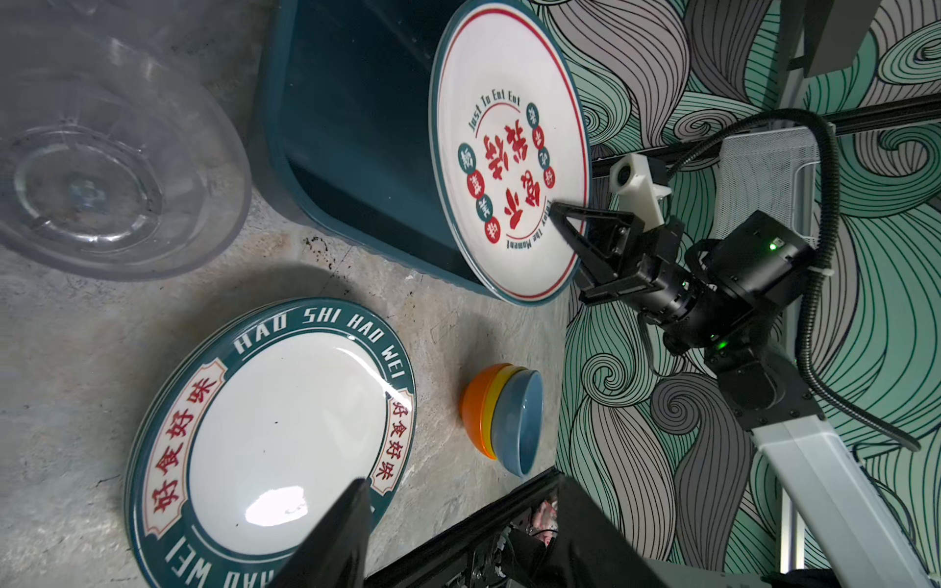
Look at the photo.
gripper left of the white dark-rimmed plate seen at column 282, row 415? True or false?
false
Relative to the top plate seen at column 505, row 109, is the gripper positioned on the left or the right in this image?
left
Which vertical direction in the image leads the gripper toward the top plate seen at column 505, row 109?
up
